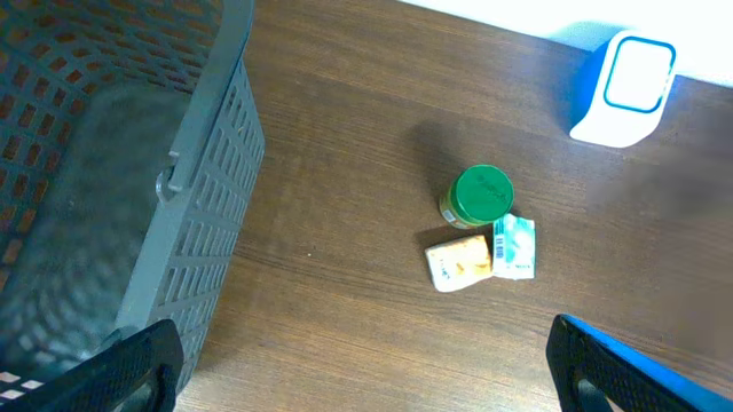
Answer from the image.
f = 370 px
If the camera pans steadily, which direction, right or left, keeps the small teal carton at (515, 245) in view the longest?
Answer: right
If you read the image row by row starting at the top edge, which of the green-lidded jar or the orange packet at (458, 262) comes up first?
Answer: the green-lidded jar
